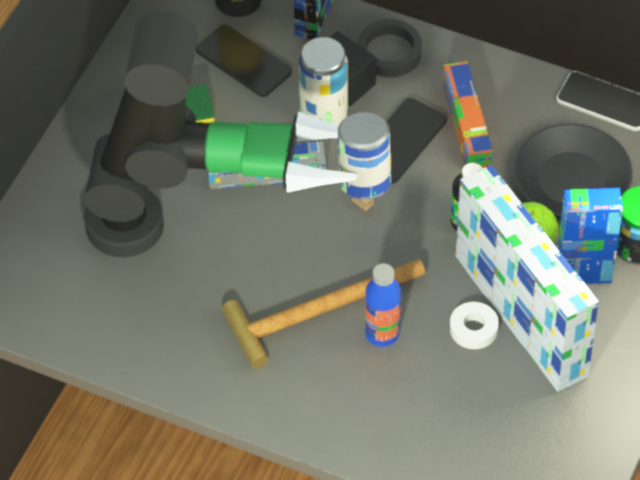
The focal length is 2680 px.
The real-world distance between the box at [467, 114] and the bottle at [382, 307] is approximately 0.42 m.
Seen from the camera, the box at [467, 114] lies at a depth of 4.11 m.
Seen from the camera, the bottle at [382, 307] lies at a depth of 3.83 m.
Measured point to point, the phone at [244, 60] and the spot at [236, 126] are 0.40 m apart.
Judging by eye, the spot at [569, 276] is 3.75 m from the camera.
The depth at the phone at [244, 60] is 4.22 m.
The camera is separated from the spot at [593, 163] by 4.10 m.
The straight-line distance between the spot at [541, 296] and the spot at [593, 163] is 0.41 m.
